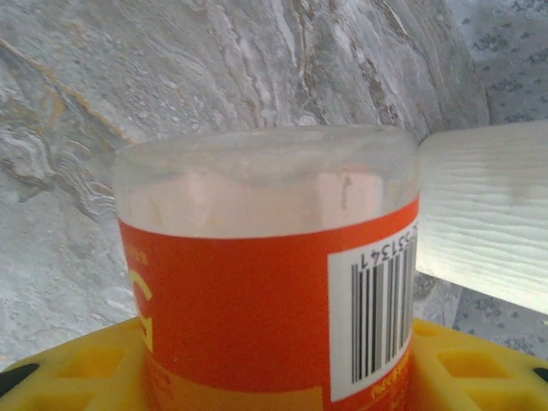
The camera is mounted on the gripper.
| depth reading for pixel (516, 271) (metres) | 0.360 |
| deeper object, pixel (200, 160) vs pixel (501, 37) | pixel (501, 37) |
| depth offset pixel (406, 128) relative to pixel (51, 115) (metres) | 0.260 |
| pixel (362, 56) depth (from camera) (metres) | 0.369 |
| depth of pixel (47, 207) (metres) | 0.192 |
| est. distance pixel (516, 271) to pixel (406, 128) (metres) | 0.215 |
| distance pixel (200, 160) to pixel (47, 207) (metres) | 0.185 |
